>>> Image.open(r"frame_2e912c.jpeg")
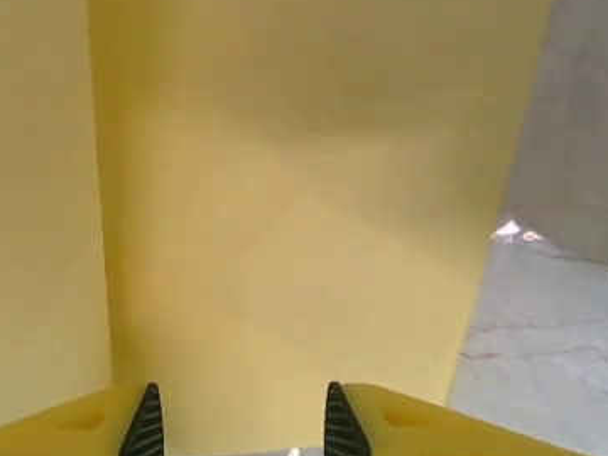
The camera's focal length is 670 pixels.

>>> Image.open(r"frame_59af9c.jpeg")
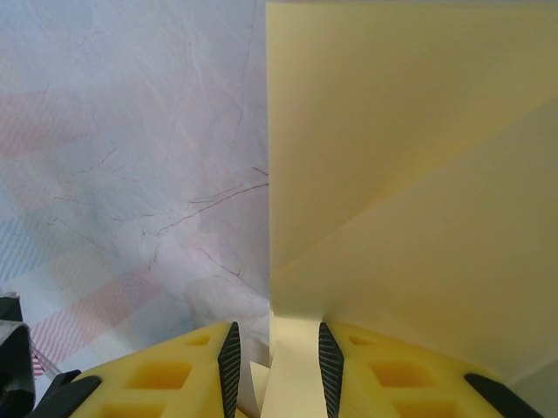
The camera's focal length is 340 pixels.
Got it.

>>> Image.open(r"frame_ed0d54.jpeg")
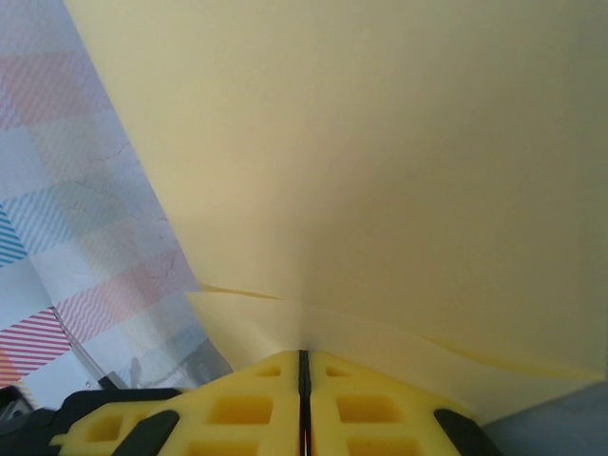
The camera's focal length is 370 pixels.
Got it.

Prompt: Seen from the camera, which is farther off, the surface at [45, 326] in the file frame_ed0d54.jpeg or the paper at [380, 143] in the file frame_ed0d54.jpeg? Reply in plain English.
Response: It's the surface at [45, 326] in the file frame_ed0d54.jpeg.

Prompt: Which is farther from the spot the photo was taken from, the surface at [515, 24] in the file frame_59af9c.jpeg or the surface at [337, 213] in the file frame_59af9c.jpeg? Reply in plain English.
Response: The surface at [337, 213] in the file frame_59af9c.jpeg, it's more distant.

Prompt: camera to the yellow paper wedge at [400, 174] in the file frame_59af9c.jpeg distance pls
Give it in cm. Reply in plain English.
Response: 6.2 cm, roughly.

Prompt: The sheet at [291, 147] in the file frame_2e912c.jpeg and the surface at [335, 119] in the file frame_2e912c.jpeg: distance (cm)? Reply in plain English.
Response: About 1.1 cm.

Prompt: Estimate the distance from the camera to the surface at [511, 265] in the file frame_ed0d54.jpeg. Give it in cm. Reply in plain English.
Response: Somewhere near 4.9 cm.

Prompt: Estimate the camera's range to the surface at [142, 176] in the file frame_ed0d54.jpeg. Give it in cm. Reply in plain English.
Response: That's 11.9 cm.

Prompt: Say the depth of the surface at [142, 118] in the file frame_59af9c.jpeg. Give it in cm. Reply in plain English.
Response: It's roughly 10.3 cm from the lens.

